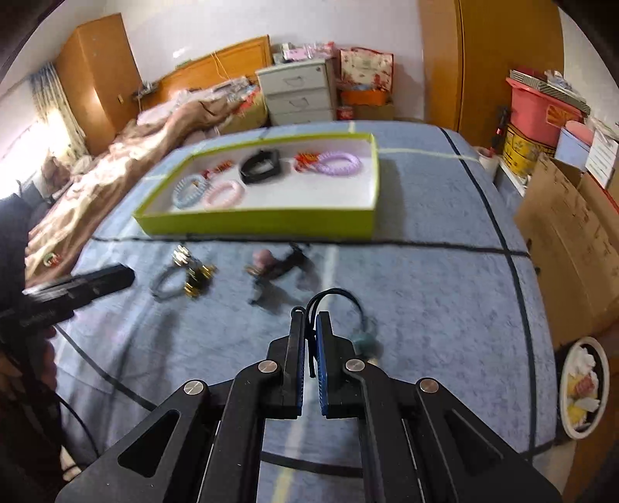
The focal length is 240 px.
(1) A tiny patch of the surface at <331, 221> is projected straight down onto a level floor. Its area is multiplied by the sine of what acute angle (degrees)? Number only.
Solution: 0
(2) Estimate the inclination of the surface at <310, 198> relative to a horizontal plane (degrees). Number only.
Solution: 1
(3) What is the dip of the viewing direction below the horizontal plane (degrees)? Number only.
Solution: 48
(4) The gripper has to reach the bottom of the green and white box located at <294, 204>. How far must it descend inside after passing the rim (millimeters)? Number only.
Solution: 31
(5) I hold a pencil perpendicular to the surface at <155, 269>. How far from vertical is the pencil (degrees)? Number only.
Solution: 0
